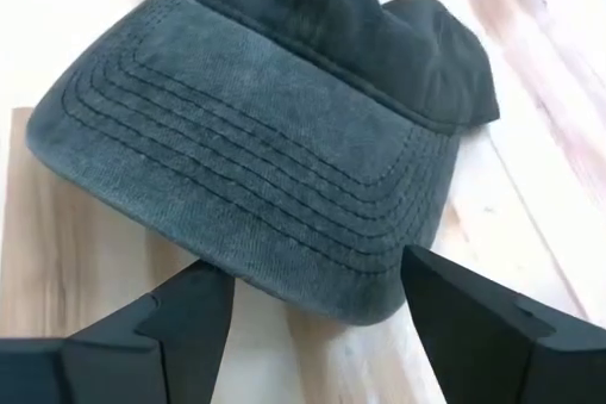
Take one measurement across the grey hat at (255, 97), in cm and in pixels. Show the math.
Physical span ≈ 12.6 cm
Opposite edges: (115, 26), (445, 194)
Span in pixels = sqrt((445 - 115)^2 + (194 - 26)^2) = 370 px
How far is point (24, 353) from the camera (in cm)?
3.5
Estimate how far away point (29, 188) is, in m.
0.13
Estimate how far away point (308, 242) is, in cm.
10.8
